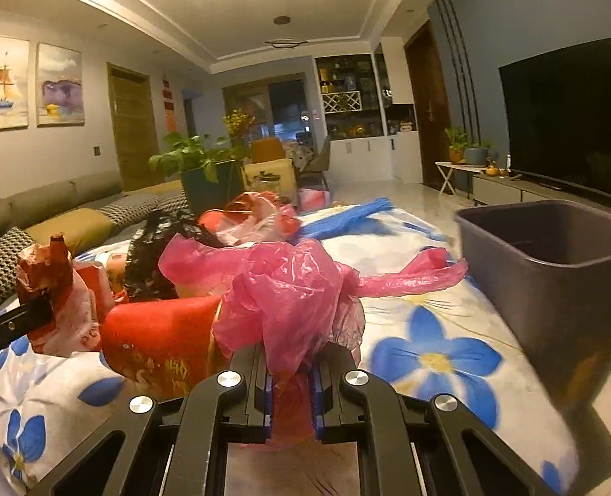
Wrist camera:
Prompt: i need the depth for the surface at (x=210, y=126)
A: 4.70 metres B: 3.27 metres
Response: A

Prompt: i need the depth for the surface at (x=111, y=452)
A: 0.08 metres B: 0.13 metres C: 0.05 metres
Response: C

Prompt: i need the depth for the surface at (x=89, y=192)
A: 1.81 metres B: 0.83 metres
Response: A

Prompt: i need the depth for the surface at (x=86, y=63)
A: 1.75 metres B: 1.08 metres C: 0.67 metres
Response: A

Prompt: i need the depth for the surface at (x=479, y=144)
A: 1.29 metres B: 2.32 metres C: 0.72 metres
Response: B

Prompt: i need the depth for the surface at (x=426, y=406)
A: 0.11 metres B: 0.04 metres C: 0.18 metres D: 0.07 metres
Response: D

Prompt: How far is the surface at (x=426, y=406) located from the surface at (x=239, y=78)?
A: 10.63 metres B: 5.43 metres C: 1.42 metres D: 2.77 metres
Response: B

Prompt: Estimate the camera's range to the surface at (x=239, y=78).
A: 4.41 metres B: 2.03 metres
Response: A

